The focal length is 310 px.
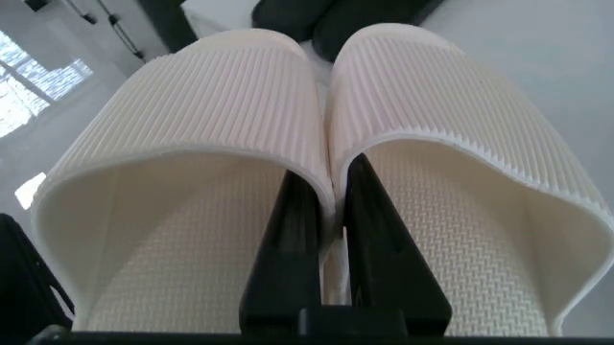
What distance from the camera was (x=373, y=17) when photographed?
358 mm

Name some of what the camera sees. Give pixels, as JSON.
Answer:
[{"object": "white slippers", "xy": [240, 125]}]
